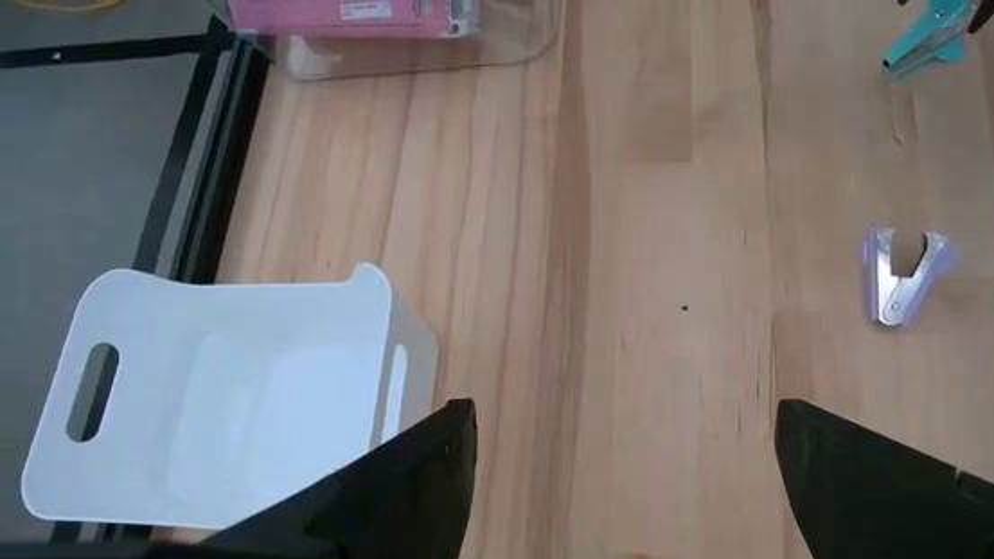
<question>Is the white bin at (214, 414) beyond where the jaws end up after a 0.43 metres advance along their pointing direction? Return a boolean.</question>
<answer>false</answer>
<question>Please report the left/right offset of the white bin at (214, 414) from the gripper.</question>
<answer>left: 0.253 metres</answer>
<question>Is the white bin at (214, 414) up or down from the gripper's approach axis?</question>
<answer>down</answer>
